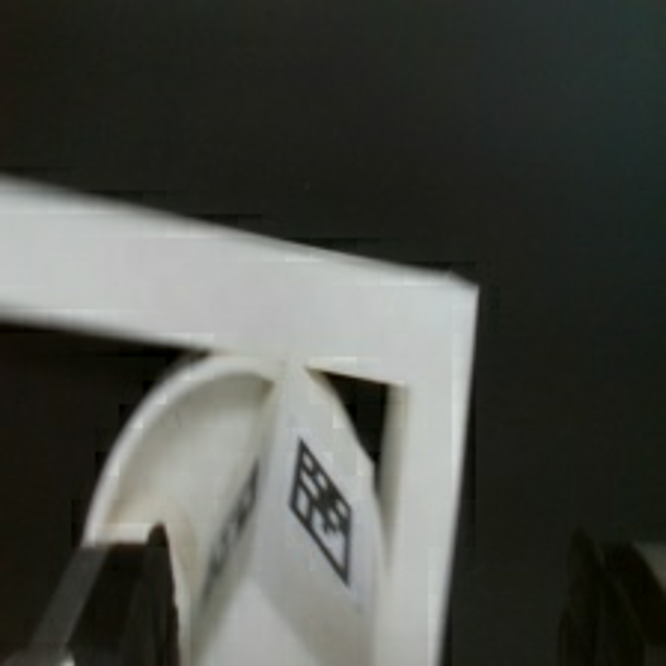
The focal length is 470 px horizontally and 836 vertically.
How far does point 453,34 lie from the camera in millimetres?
175

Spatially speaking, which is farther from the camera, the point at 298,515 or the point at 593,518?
the point at 593,518

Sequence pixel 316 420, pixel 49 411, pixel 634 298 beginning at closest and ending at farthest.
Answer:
pixel 316 420 < pixel 49 411 < pixel 634 298

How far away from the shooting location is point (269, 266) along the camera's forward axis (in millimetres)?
148

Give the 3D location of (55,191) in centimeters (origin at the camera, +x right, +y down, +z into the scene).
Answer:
(-9.9, -2.7, 16.5)

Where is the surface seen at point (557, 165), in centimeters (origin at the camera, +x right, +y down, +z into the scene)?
(8.6, -3.6, 18.4)

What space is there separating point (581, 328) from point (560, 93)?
2.11 inches

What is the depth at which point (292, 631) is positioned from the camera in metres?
0.095

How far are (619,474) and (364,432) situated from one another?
11.2 centimetres

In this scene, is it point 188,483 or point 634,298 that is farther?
point 634,298

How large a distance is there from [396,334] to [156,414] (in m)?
0.079

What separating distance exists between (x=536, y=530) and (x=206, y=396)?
0.456 ft

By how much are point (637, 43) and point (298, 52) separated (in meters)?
0.132

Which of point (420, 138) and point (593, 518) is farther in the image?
point (593, 518)

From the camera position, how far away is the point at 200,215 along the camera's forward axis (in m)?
0.171

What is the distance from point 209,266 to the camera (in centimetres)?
14.6

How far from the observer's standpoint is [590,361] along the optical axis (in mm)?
194

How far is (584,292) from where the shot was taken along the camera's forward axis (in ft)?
0.626

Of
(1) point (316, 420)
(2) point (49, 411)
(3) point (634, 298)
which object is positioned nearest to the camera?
(1) point (316, 420)

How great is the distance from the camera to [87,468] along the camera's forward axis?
17.5 centimetres

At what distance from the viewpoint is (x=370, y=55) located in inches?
6.79

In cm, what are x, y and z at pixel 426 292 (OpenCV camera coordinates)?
(3.0, -0.7, 15.6)
